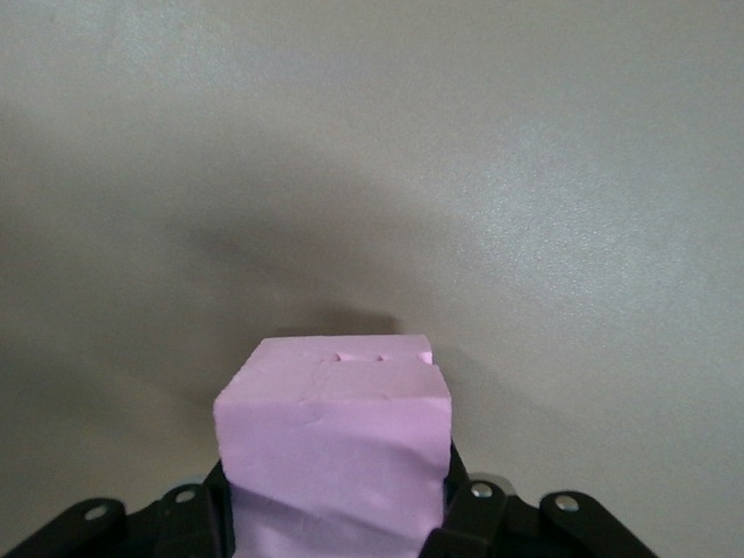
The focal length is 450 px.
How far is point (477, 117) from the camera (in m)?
0.18
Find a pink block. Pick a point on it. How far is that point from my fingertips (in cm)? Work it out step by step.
Where the fingertips would meet: at (345, 444), depth ≈ 16.4 cm
Pink block: at (334, 424), depth ≈ 11.6 cm
Forward = object depth - fingertip depth = 11.6 - 16.4 = -4.8 cm
Right of the fingertips ≈ 0.0 cm
Down from the fingertips ≈ -2.2 cm
Distance = sqrt(forward^2 + right^2 + down^2) = sqrt((-4.8)^2 + 0.0^2 + (-2.2)^2) = 5.3 cm
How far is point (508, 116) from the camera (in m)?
0.18
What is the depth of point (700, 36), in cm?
17.1
